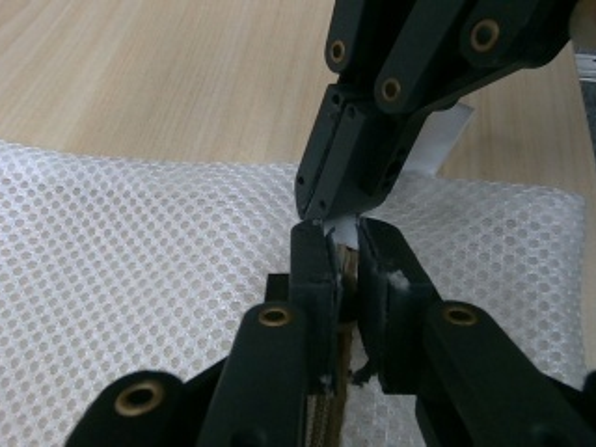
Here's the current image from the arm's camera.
<question>Could you work out the distance between the surface at (x=548, y=416) and the surface at (x=41, y=151)?</question>
<answer>164 millimetres.</answer>
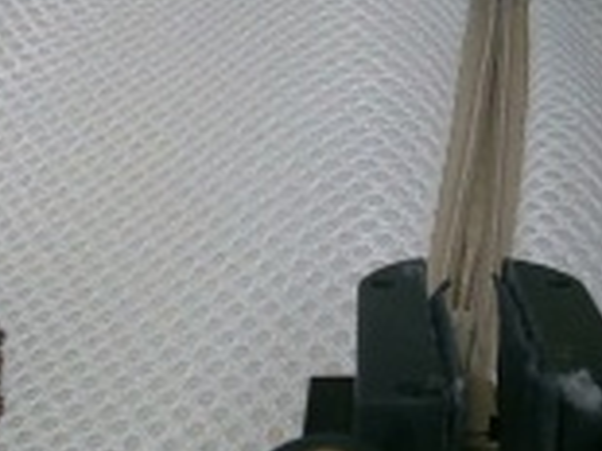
<question>Could you work out the distance between the surface at (x=165, y=122) and the surface at (x=269, y=281)?</question>
<answer>46 millimetres.</answer>
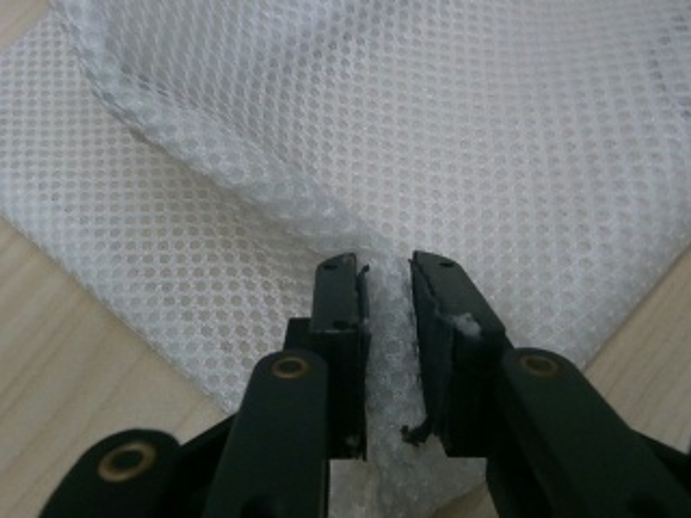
<question>Could you work out the distance between the surface at (x=387, y=264) and the surface at (x=152, y=314)?</question>
<answer>53 millimetres.</answer>
